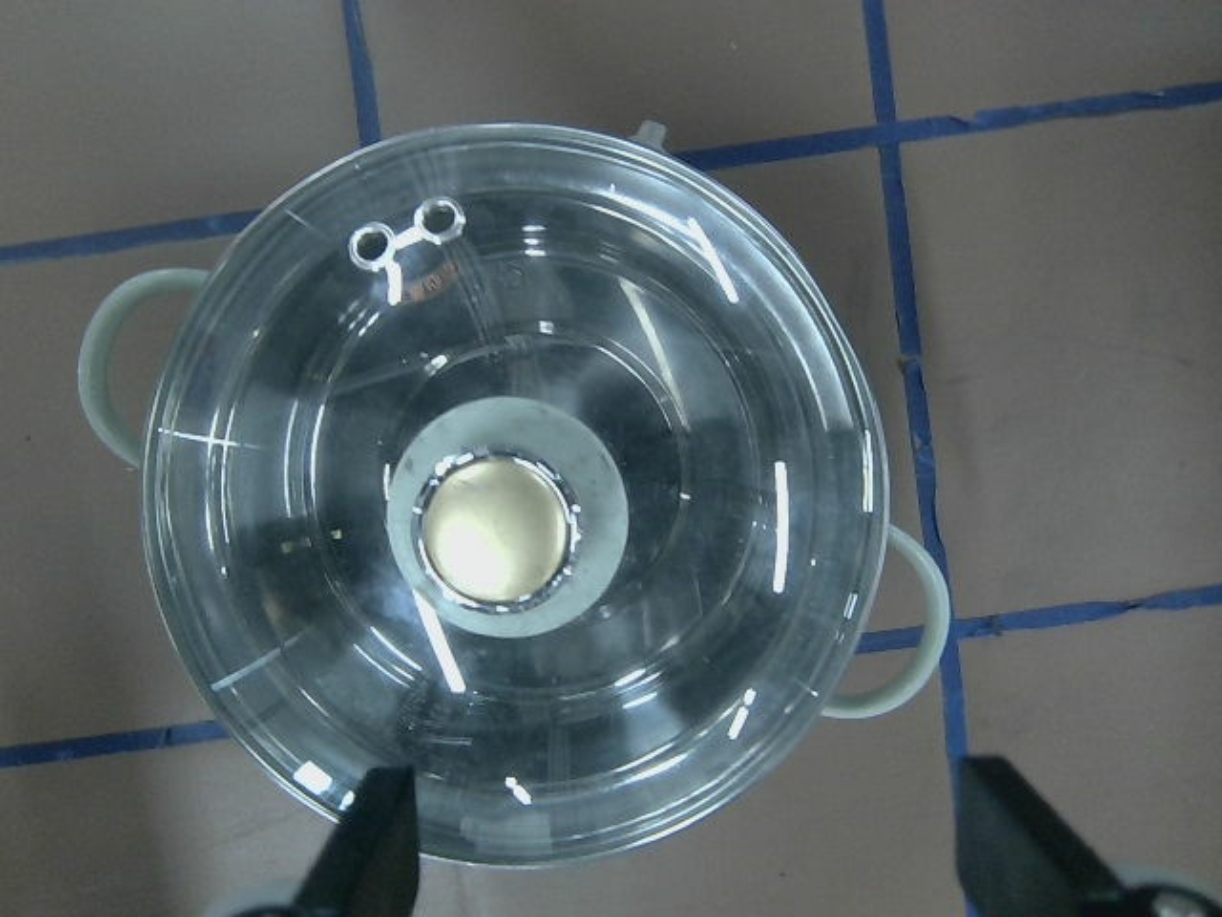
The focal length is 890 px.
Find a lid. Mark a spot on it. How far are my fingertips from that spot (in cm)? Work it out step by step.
Where the fingertips would meet: pixel (680, 778), depth ≈ 16.0 cm
Lid: pixel (516, 467), depth ≈ 23.0 cm
Forward = object depth - fingertip depth = 23.0 - 16.0 = 7.0 cm
Right of the fingertips ≈ -3.7 cm
Down from the fingertips ≈ -5.5 cm
Straight-line distance = sqrt(forward^2 + right^2 + down^2) = sqrt(7.0^2 + (-3.7)^2 + (-5.5)^2) = 9.6 cm
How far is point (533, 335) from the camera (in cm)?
36.2
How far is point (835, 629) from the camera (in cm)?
29.8
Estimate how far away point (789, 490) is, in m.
0.32
